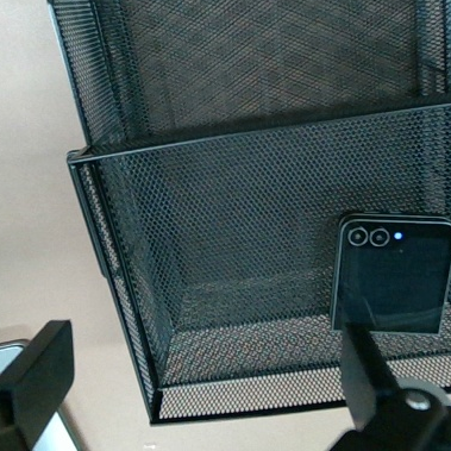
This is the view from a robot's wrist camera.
> Based on this wrist cam shot, is the small black flip phone left of where the TCP is now? (yes/no)
No
